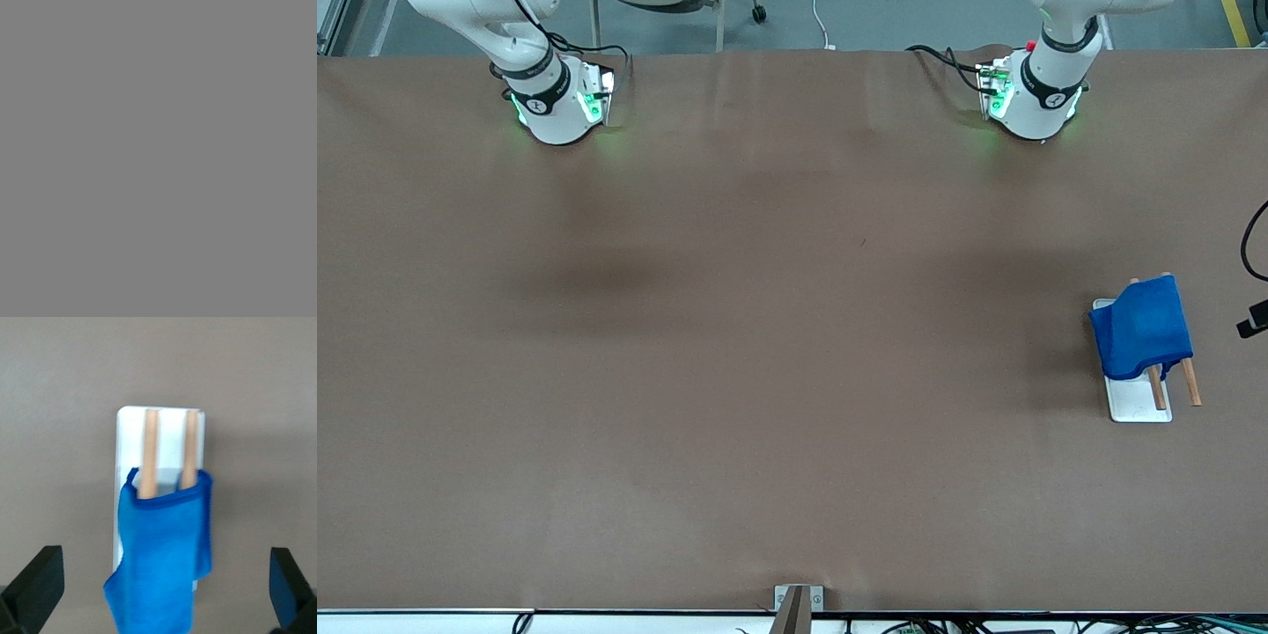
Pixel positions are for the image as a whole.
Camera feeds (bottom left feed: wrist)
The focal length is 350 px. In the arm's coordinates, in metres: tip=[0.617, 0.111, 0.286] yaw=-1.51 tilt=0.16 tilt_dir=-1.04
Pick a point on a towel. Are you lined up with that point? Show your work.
Towel: at (164, 564)
Spot straight below the gripper: (153, 502)
Error right in the picture ≈ 0.008 m
Error up in the picture ≈ -0.062 m
Picture right, in the arm's axes = (cos(yaw), sin(yaw)) = (cos(-1.51), sin(-1.51)) = (0.061, -0.998)
Picture up, in the arm's axes = (-sin(yaw), cos(yaw)) = (0.998, 0.061)
Move = error right × picture right + error up × picture up = 0.008 × (0.061, -0.998) + (-0.062) × (0.998, 0.061) = (-0.061, -0.012) m
New position = tip + move = (0.617, 0.111) + (-0.061, -0.012) = (0.556, 0.099) m
Length of the move = √((-0.061)² + (-0.012)²) = 0.062 m
Lined up (within 0.02 m)? 0.062 ≥ 0.02, so no
